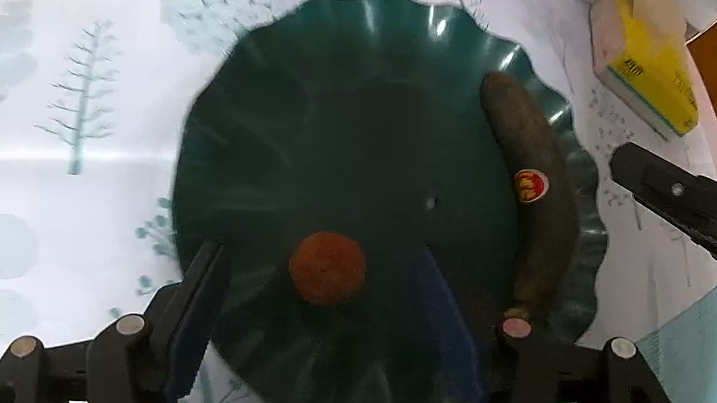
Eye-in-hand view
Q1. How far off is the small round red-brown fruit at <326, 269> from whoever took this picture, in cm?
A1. 15.0 centimeters.

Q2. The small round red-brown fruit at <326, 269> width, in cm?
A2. 3.2 centimeters.

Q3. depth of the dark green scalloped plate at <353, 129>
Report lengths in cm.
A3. 20.0 centimeters.

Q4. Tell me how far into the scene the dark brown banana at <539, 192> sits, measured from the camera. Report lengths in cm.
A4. 18.4 centimeters.

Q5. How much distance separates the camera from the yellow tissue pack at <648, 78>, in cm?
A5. 24.7 centimeters.

